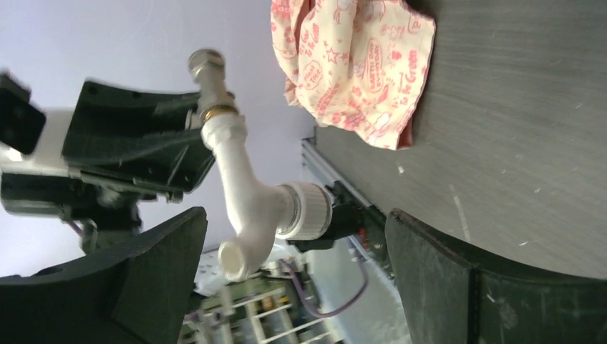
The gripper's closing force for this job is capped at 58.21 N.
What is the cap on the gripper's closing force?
58.21 N

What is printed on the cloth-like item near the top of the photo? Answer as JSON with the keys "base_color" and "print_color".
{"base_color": "cream", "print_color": "red"}

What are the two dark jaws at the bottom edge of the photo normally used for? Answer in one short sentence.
They are used to grip and hold objects.

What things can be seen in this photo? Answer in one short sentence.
There is a white curved pipe-like fitting, a patterned cloth-like item, a grey surface, a purple cable, black equipment and two dark gripper jaws.

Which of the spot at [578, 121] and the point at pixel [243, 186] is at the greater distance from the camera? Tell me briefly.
The spot at [578, 121] lies farther out.

